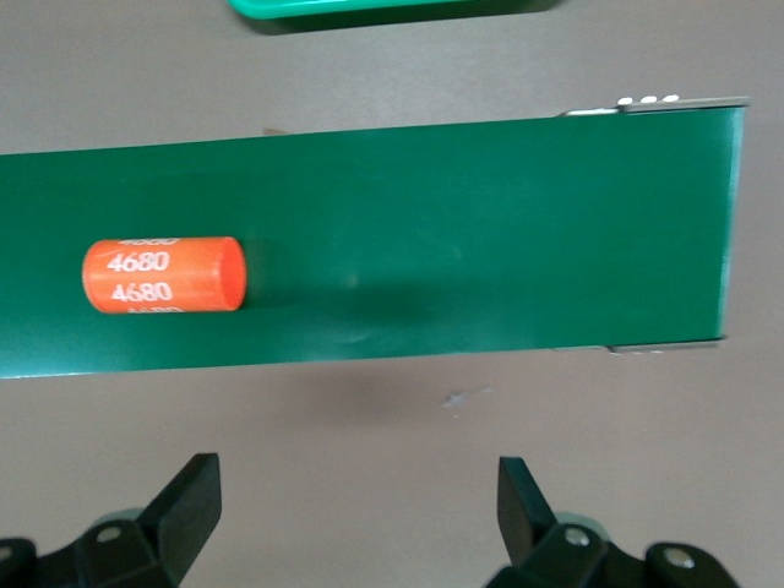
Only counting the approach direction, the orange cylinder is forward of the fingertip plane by 11.9 centimeters.
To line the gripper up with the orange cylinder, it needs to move 10.2 centimeters left.
